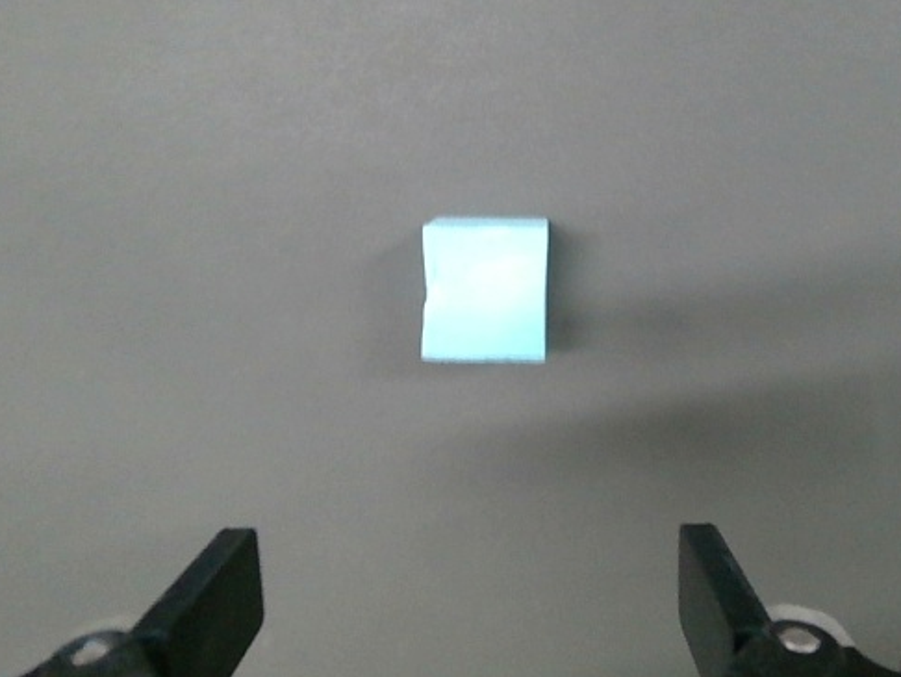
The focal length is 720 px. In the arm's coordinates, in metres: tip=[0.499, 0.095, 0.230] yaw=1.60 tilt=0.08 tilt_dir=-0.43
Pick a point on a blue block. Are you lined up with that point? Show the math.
Blue block: pixel (484, 264)
Where the gripper would land: (514, 344)
Offset right in the image ≈ -0.011 m
Offset up in the image ≈ 0.050 m
Image right, in the arm's axes = (cos(yaw), sin(yaw)) = (cos(1.60), sin(1.60)) = (-0.029, 1.000)
Image up, in the arm's axes = (-sin(yaw), cos(yaw)) = (-1.000, -0.029)
Move = offset right × image right + offset up × image up = -0.011 × (-0.029, 1.000) + 0.050 × (-1.000, -0.029) = (-0.050, -0.012) m
Goal = tip + move = (0.499, 0.095) + (-0.050, -0.012) = (0.449, 0.083) m
Length of the move = √((-0.050)² + (-0.012)²) = 0.051 m
Lined up (within 0.02 m)? 0.051 ≥ 0.02, so no
